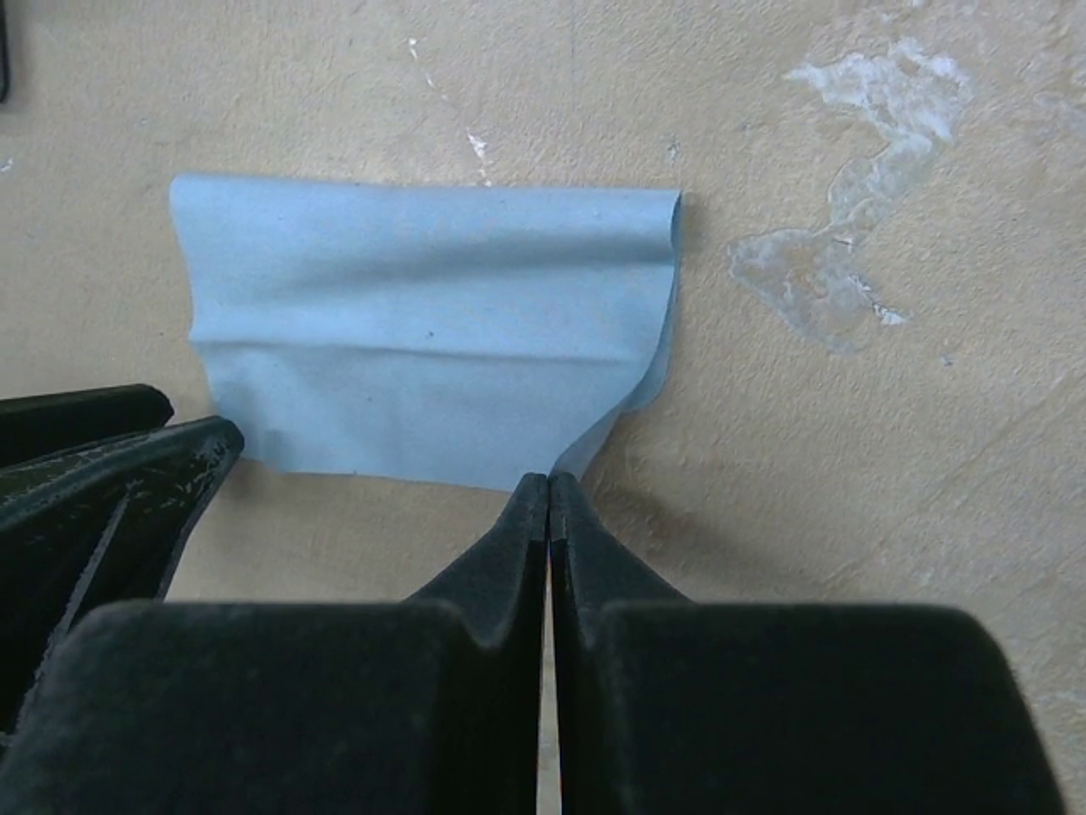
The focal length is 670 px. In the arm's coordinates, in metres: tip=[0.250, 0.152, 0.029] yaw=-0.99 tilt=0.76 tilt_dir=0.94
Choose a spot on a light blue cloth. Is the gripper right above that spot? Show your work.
Light blue cloth: pixel (465, 335)
Going straight down, the gripper lands at: (572, 466)
Offset right in the image: about -0.027 m
Offset up in the image: about 0.032 m
Image right, in the arm's axes = (cos(yaw), sin(yaw)) = (cos(-0.99), sin(-0.99)) = (0.549, -0.836)
Image up, in the arm's axes = (-sin(yaw), cos(yaw)) = (0.836, 0.549)
Move = offset right * image right + offset up * image up = -0.027 * (0.549, -0.836) + 0.032 * (0.836, 0.549) = (0.012, 0.040) m
Goal = tip + move = (0.250, 0.152) + (0.012, 0.040) = (0.262, 0.192) m
Length of the move = sqrt(0.012^2 + 0.040^2) = 0.042 m
Lined up (within 0.02 m)? 0.042 >= 0.02, so no
